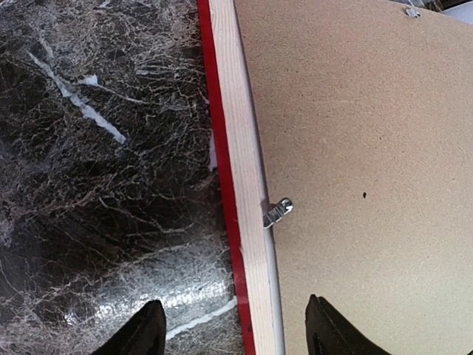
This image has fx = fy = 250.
### Gripper-to-small silver metal clip at pixel (284,206) alignment offset, please. A rough figure will do.
Right 0.03 m / up 0.00 m.

### Is the small silver metal clip at pixel (284,206) still farther away than 0.16 m along the line the tool tip is pointing? Yes or no?
No.

